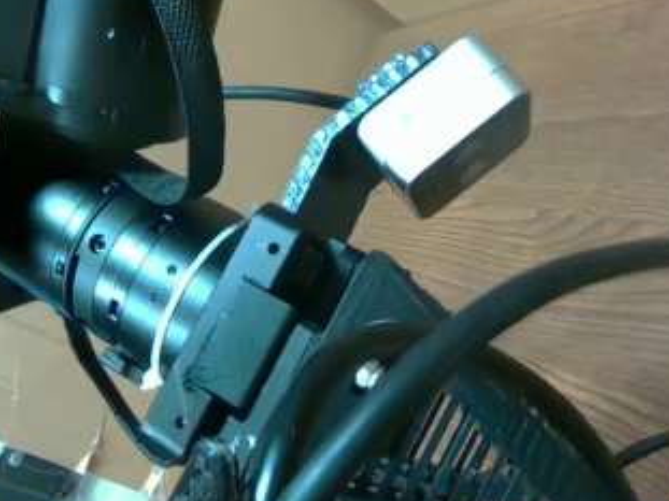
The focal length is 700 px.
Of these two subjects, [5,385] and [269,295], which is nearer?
[269,295]

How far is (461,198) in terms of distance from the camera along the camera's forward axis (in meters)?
0.698

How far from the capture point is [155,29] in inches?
7.56

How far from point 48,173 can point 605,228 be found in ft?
1.433

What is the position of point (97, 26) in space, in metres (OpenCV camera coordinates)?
(-0.065, -0.062, 0.185)

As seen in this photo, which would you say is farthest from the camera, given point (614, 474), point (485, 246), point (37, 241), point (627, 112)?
point (485, 246)

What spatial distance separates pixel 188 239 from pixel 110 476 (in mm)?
860

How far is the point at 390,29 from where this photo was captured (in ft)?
3.351

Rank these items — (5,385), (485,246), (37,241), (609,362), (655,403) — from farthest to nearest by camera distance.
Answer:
(5,385) → (485,246) → (609,362) → (655,403) → (37,241)

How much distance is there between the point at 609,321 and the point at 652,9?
11.11 inches

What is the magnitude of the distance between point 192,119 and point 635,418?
366mm

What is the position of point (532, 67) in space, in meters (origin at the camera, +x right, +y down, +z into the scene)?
(0.194, -0.182, 0.700)

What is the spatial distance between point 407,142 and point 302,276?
50 mm

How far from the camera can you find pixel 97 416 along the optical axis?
0.934 meters

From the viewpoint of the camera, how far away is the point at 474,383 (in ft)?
0.497

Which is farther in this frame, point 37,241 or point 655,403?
point 655,403

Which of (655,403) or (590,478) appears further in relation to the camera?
(655,403)

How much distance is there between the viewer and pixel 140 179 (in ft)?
0.690

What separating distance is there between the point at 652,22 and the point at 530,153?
0.473ft

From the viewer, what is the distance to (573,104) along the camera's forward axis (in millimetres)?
628

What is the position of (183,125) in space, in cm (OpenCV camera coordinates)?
(-4.6, -3.8, 21.0)

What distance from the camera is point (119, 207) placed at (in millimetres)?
203

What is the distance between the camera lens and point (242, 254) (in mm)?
164
